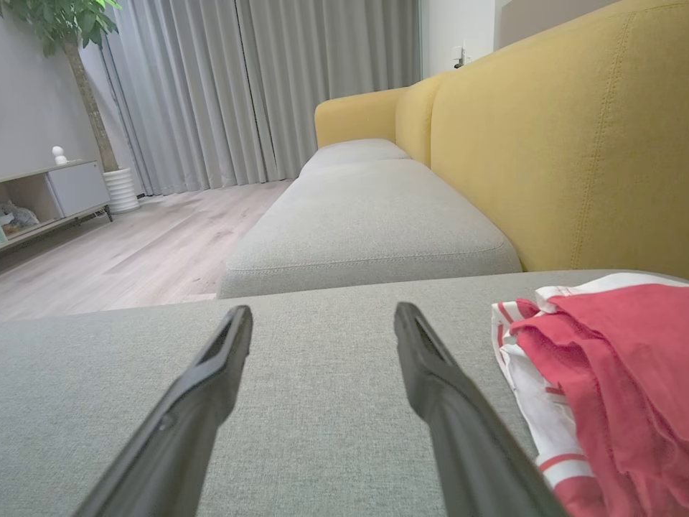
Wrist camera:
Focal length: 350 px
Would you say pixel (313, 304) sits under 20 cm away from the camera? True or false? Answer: False.
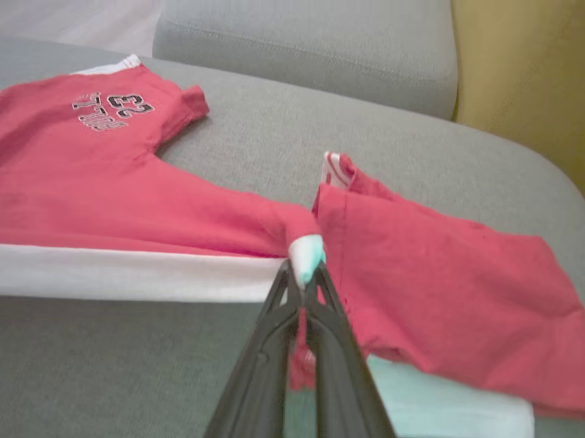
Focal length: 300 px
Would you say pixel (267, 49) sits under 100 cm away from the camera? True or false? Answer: True.
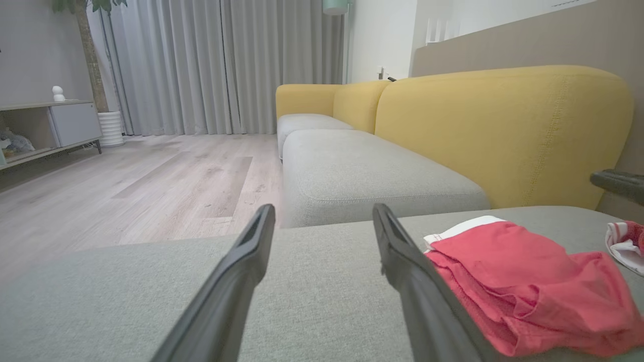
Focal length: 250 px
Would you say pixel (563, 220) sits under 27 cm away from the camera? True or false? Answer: False.
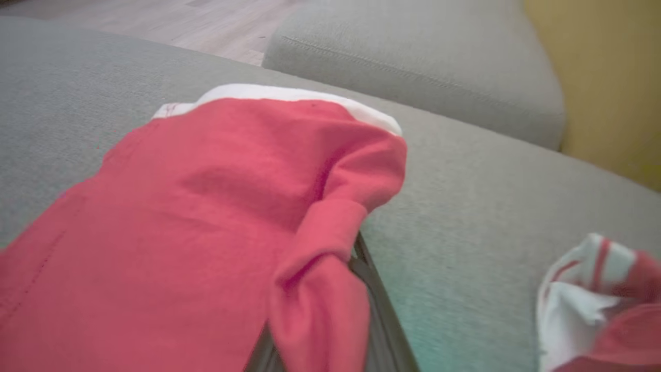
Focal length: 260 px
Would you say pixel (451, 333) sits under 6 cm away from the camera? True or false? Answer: False.
